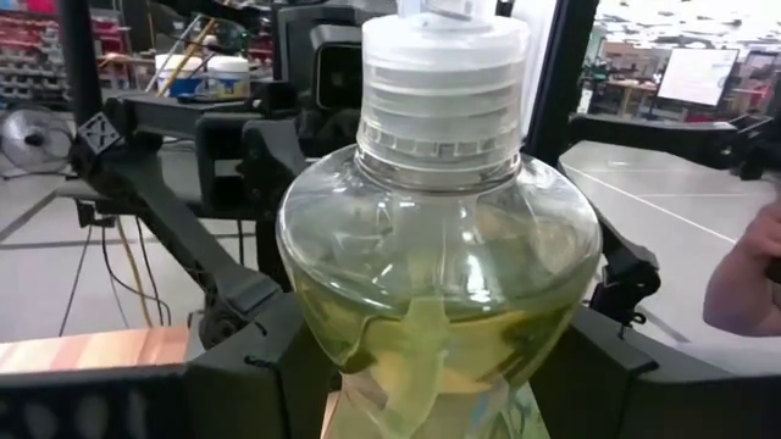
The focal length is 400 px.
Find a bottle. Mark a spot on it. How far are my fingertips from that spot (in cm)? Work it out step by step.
Where the fingertips would meet: at (430, 292), depth: about 11.0 cm
Bottle: at (441, 239), depth: about 6.5 cm
Forward = object depth - fingertip depth = 6.5 - 11.0 = -4.5 cm
Right of the fingertips: about -0.2 cm
Down from the fingertips: about -1.6 cm
Distance = sqrt(forward^2 + right^2 + down^2) = sqrt((-4.5)^2 + (-0.2)^2 + (-1.6)^2) = 4.8 cm
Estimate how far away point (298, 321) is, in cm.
7.7
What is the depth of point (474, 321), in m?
0.06
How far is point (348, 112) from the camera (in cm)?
25.7
